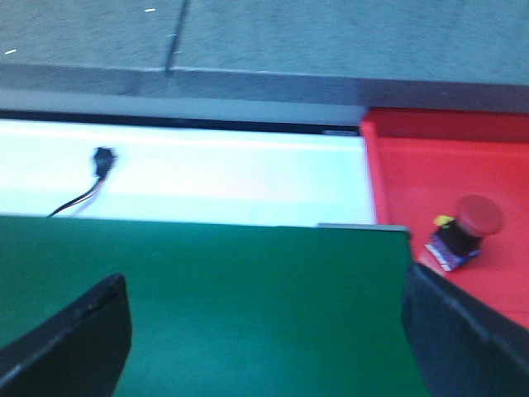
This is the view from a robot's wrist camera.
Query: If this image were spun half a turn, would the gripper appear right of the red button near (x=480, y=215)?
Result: yes
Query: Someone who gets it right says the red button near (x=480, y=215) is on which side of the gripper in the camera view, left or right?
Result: right
